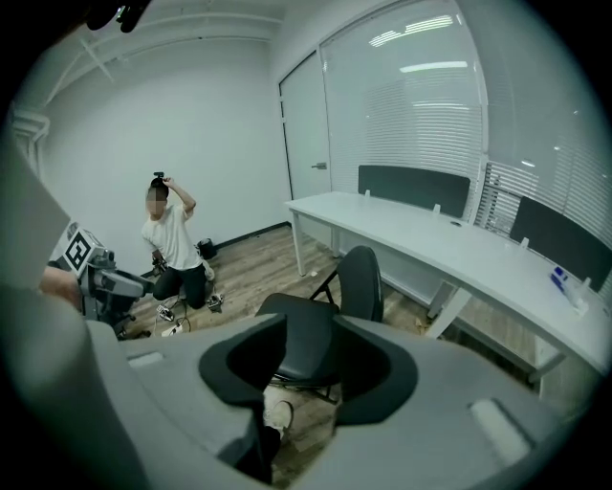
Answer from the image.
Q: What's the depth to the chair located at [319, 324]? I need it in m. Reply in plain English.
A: The range from the camera to the chair located at [319, 324] is 0.598 m.
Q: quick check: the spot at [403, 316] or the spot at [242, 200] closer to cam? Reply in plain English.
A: Of the spot at [242, 200] and the spot at [403, 316], the one nearer the lens is the spot at [403, 316].
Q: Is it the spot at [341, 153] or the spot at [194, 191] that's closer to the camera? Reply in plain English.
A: Of the spot at [341, 153] and the spot at [194, 191], the lower depth value goes to the spot at [341, 153].
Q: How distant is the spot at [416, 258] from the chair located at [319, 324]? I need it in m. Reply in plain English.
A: Straight-line distance, the chair located at [319, 324] to the spot at [416, 258]: 0.478 m.
